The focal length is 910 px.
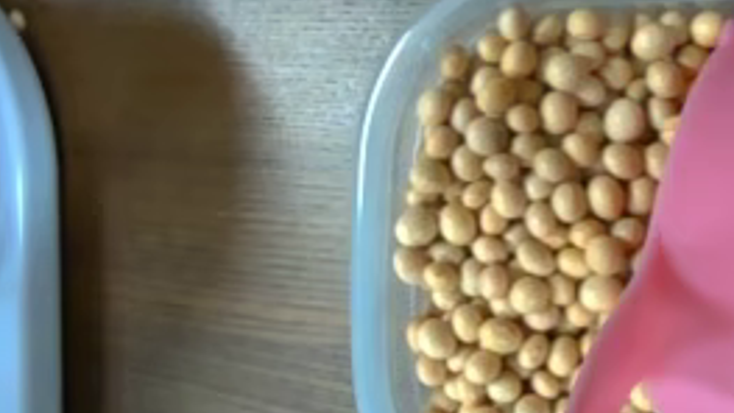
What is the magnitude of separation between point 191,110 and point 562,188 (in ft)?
0.546

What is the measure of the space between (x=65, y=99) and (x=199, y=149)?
61mm

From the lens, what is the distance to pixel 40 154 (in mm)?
318

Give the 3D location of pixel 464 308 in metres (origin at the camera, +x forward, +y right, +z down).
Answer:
(0.170, 0.019, 0.019)

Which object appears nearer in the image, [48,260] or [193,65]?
[193,65]

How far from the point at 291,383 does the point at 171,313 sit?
0.051 m

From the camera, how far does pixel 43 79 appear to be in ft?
1.101

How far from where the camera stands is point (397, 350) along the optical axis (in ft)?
0.584

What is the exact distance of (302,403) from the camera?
0.282 meters

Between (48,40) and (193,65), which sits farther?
(48,40)

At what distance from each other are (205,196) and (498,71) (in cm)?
15.5

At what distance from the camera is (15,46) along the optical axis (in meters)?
0.322

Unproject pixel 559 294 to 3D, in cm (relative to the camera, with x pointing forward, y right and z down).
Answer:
(16.2, 3.5, 1.6)

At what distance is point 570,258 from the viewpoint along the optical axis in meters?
0.159

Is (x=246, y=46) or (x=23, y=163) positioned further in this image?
(x=23, y=163)

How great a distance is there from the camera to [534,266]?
162 millimetres

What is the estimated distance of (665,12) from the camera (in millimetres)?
151

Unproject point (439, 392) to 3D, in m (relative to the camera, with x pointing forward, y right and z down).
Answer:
(0.174, 0.015, 0.035)

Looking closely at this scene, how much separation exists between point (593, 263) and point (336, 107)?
127 mm

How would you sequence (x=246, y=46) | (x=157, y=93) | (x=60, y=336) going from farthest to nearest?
1. (x=60, y=336)
2. (x=157, y=93)
3. (x=246, y=46)

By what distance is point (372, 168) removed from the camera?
17.4 centimetres

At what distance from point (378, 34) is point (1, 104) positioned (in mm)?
128

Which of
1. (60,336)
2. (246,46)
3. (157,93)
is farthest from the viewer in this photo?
(60,336)
